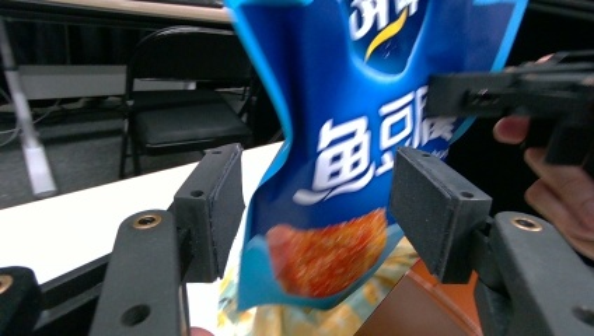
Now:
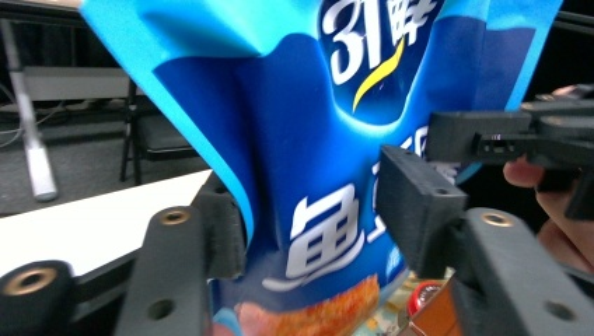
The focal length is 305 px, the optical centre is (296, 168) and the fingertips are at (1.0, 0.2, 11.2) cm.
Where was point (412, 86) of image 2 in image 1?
[413, 49]
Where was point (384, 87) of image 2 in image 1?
[390, 46]
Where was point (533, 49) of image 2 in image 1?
[512, 22]
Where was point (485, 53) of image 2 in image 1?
[473, 24]
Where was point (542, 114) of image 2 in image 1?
[522, 73]
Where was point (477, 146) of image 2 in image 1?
[467, 99]
